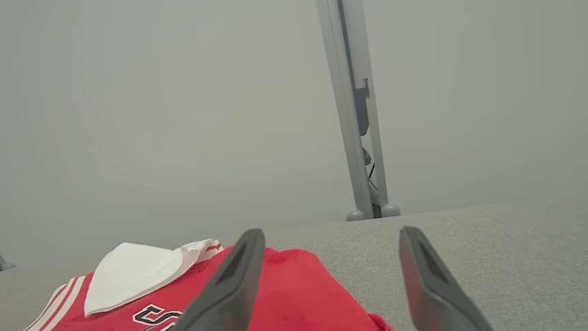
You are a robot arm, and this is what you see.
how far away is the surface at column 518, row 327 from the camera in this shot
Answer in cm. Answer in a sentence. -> The surface at column 518, row 327 has a depth from the camera of 20.0 cm.
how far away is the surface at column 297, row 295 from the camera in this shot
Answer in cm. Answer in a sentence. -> The surface at column 297, row 295 has a depth from the camera of 26.0 cm.
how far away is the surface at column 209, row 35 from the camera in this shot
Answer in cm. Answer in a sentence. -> The surface at column 209, row 35 has a depth from the camera of 64.4 cm.
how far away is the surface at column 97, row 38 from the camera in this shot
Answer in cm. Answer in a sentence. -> The surface at column 97, row 38 has a depth from the camera of 67.8 cm.
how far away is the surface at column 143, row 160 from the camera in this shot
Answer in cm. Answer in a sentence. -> The surface at column 143, row 160 has a depth from the camera of 74.1 cm.
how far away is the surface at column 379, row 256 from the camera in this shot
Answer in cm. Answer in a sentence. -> The surface at column 379, row 256 has a depth from the camera of 31.8 cm.
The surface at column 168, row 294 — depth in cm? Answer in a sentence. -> From where the picture was taken, the surface at column 168, row 294 is about 31.7 cm away.
